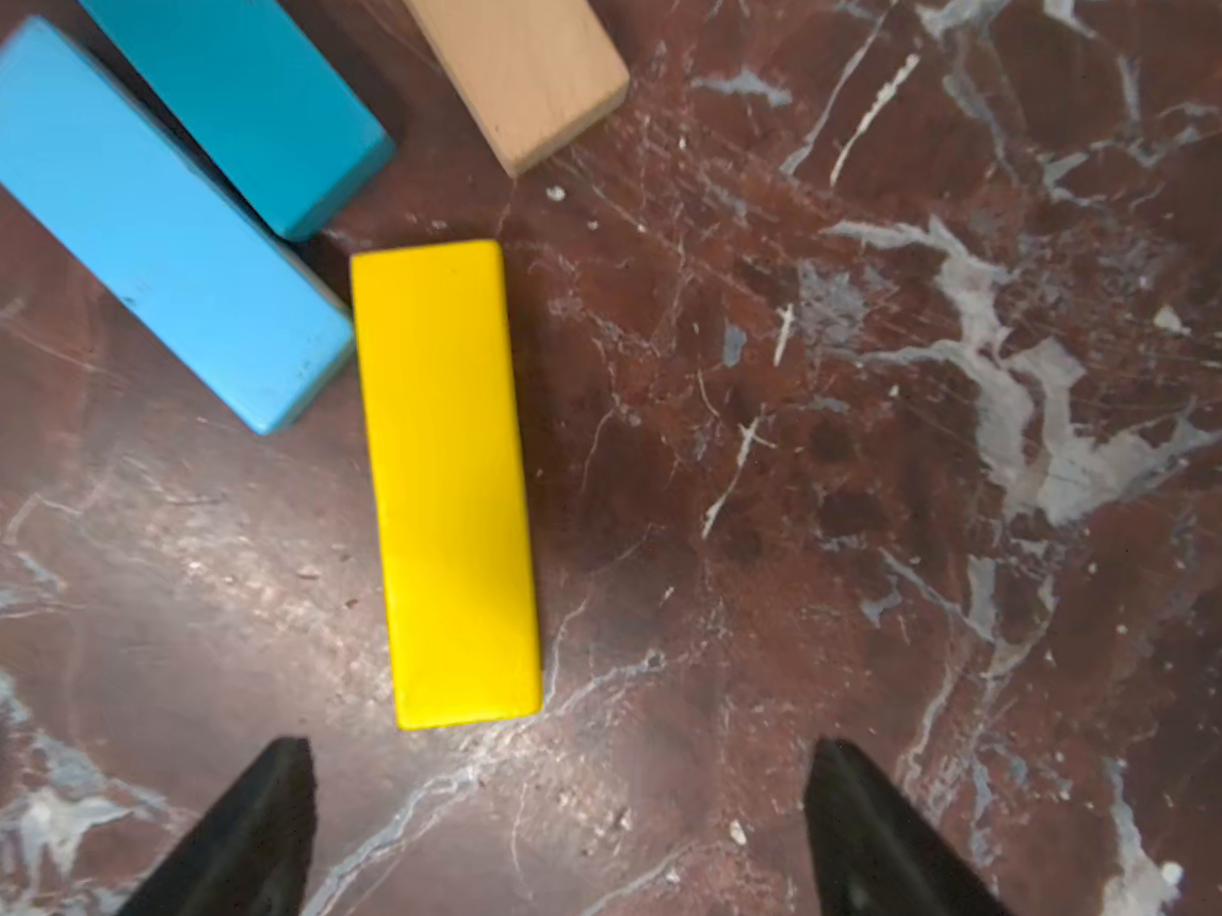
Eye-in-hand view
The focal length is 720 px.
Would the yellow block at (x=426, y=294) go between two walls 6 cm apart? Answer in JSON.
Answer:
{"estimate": true}
